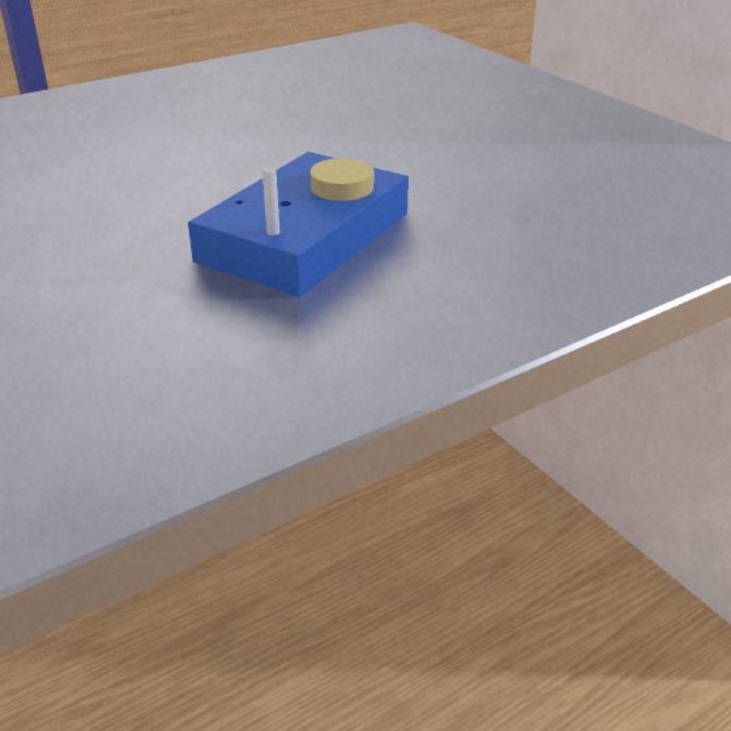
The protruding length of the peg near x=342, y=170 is 1 centimetre.
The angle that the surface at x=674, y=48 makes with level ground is 90°.
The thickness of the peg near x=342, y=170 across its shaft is 4 centimetres.
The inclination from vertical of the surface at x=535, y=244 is 90°.
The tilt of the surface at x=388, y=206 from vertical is 0°.
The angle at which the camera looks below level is 36°.
